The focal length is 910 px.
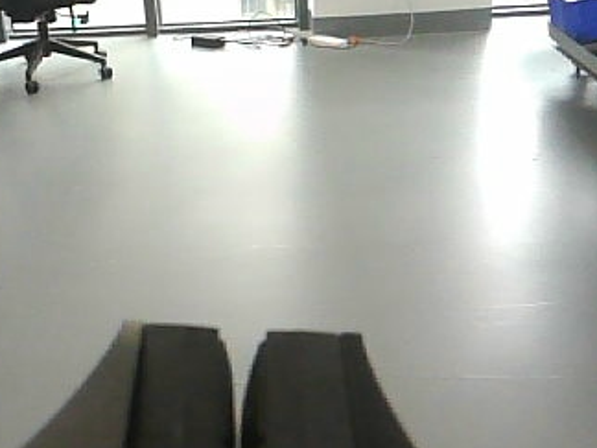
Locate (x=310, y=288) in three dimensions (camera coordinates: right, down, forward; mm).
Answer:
(27, 153, 2196)

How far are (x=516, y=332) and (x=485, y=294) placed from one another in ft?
0.54

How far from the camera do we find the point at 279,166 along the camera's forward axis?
9.579ft

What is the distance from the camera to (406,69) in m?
3.86

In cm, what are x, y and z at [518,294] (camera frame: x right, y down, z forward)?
(49.5, 15.7, 214.8)

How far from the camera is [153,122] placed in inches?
132.40

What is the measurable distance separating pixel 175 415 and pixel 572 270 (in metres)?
2.25

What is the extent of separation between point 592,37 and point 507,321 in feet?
5.56

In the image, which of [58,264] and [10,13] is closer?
[58,264]

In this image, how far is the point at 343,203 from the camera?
8.669ft

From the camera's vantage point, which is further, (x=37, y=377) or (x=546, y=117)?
(x=546, y=117)

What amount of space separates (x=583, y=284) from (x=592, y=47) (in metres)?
1.42

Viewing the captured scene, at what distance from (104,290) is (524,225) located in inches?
43.60

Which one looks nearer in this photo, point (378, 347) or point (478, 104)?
point (378, 347)

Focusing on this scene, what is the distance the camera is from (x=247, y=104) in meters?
3.54

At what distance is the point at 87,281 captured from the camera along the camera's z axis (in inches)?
88.22

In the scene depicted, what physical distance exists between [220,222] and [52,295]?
553mm

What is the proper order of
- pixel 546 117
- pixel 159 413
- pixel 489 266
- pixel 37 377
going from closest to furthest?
pixel 159 413
pixel 37 377
pixel 489 266
pixel 546 117

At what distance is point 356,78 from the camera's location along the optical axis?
12.387 feet

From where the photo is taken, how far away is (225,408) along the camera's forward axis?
0.10m

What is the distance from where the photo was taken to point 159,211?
8.586ft

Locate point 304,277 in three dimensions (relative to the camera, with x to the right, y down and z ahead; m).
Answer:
(0.014, 0.130, 2.246)

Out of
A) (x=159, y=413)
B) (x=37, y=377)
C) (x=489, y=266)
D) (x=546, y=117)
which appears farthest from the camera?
(x=546, y=117)
